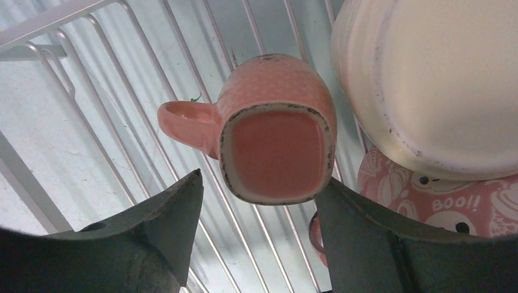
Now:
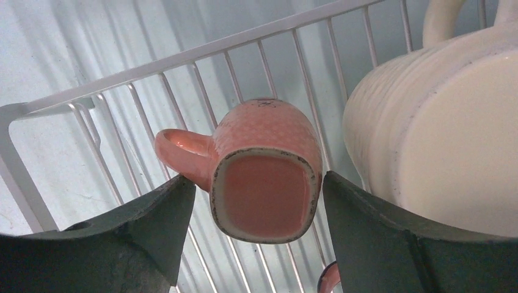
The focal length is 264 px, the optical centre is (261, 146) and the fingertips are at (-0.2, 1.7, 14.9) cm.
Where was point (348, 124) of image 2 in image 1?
[335, 52]
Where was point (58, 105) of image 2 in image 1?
[15, 43]
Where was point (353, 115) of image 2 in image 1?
[338, 42]
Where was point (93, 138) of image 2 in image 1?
[68, 89]
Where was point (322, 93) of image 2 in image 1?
[310, 23]
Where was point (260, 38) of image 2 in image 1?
out of view
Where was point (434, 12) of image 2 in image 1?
out of view
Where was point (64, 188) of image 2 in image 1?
[50, 146]
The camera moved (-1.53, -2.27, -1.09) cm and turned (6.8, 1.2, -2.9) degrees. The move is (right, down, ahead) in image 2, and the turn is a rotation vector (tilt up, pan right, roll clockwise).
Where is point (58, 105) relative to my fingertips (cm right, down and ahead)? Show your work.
In image 1: (15, 43)
Lens distortion: small
Corrected for the turn = (15, 43) rotated by (-6.8, -1.2, 2.9) degrees = (20, 64)
Shift in y = 64 - 105 = -41 px
Pixels from centre = 64 - 146 = -82 px
Depth = (focal length * move down - pixels from centre * move ahead) / shift = (264 * (-2.27) - (-82) * (-1.09)) / (-41) = (-599.28 - 89.38) / (-41) = -688.66 / (-41) = 16.8 cm
Right of the camera = (x - centre x) * depth / focal length = (58 - 261) * 16.8 / 264 = -12.9 cm
Down from the camera = (y - centre y) * depth / focal length = (105 - 146) * 16.8 / 264 = -2.6 cm
Offset = (right, down, depth) - fingertips = (-12.9, -2.6, 16.8) - (-0.2, 1.7, 14.9) = (-12.7, -4.3, 1.9) cm
Between the fingers? no
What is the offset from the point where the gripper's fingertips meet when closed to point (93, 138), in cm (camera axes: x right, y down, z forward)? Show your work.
In image 1: (68, 89)
Lens distortion: small
Corrected for the turn = (68, 89) rotated by (-6.8, -1.2, 2.9) degrees = (66, 111)
Shift in x = 66 - 93 = -27 px
Pixels from centre = 66 - 261 = -195 px
Depth = (focal length * move right - pixels from centre * move ahead) / shift = (264 * (-1.53) - (-195) * (-1.09)) / (-27) = (-403.92 - 212.55) / (-27) = -616.47 / (-27) = 22.8 cm
Right of the camera = (x - centre x) * depth / focal length = (93 - 261) * 22.8 / 264 = -14.5 cm
Down from the camera = (y - centre y) * depth / focal length = (138 - 146) * 22.8 / 264 = -0.7 cm
Offset = (right, down, depth) - fingertips = (-14.5, -0.7, 22.8) - (-0.2, 1.7, 14.9) = (-14.3, -2.4, 7.9) cm
Between the fingers? no
